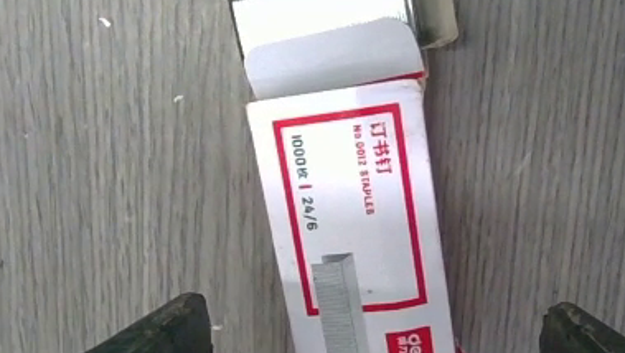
**Question:** Quick one: depth of the point at column 134, row 266?
[a] 1.745 metres
[b] 0.818 metres
[c] 0.383 metres
[d] 0.180 metres
**Answer:** d

**Question:** Find the distance between the point at column 129, row 226 and the camera.
[a] 0.363 metres
[b] 0.178 metres
**Answer:** b

**Question:** dist the point at column 129, row 226 to the point at column 134, row 266?
**Answer:** 0.010 metres.

**Question:** Need depth of the point at column 315, row 132 from the camera.
[a] 0.047 metres
[b] 0.082 metres
[c] 0.257 metres
[d] 0.145 metres
**Answer:** d

**Question:** Along the viewing direction, how far away is the point at column 309, row 160?
[a] 0.072 metres
[b] 0.147 metres
[c] 0.035 metres
**Answer:** b

**Question:** How far off is the point at column 337, row 230 from the point at column 309, row 160?
**Answer:** 0.015 metres.

